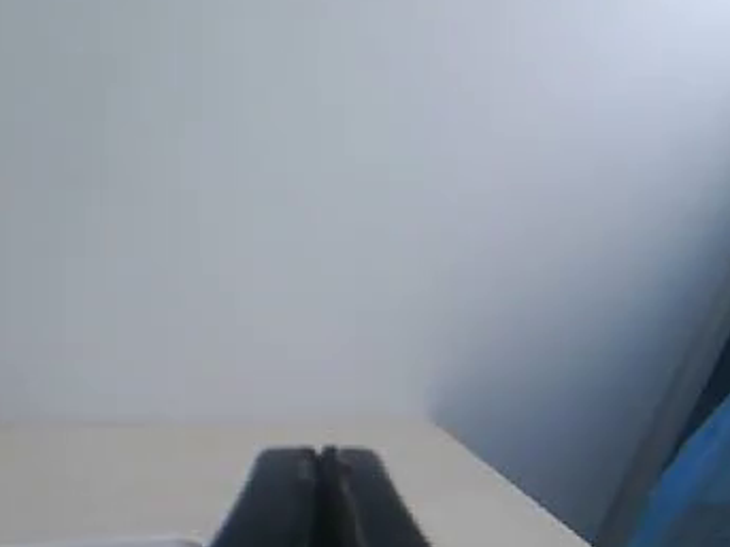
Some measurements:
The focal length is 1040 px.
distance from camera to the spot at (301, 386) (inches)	40.6
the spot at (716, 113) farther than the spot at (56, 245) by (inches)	19.9
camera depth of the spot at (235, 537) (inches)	3.7
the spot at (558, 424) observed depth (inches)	54.2
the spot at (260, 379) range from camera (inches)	39.2
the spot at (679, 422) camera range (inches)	60.1
